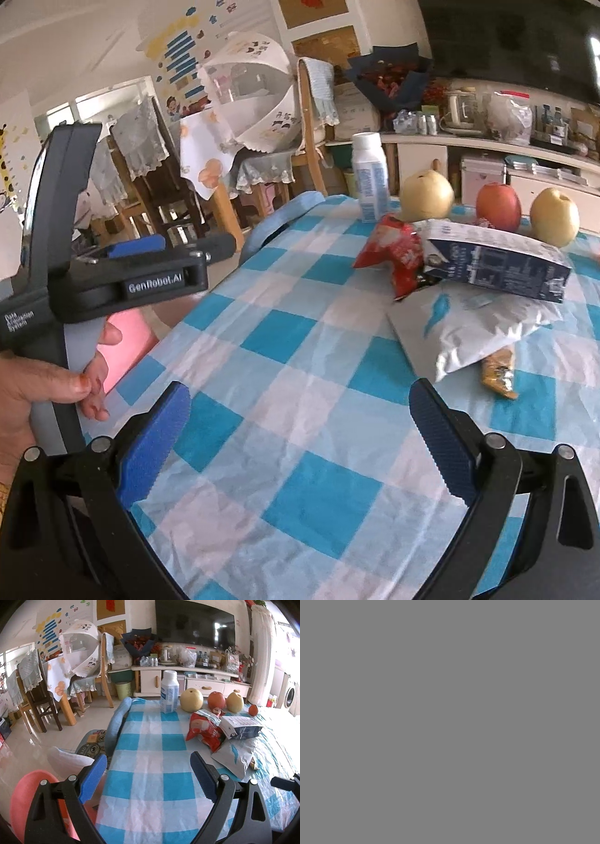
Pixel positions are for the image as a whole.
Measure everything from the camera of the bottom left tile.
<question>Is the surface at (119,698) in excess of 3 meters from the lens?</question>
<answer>no</answer>
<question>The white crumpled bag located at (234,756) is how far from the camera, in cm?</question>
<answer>about 18.7 centimeters</answer>
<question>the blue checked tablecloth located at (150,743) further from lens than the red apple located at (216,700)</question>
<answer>no</answer>
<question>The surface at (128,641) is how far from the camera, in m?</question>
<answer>about 1.095 meters</answer>
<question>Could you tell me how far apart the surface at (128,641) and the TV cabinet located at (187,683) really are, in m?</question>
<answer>about 0.868 meters</answer>
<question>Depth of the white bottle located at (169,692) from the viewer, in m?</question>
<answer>about 0.330 meters</answer>
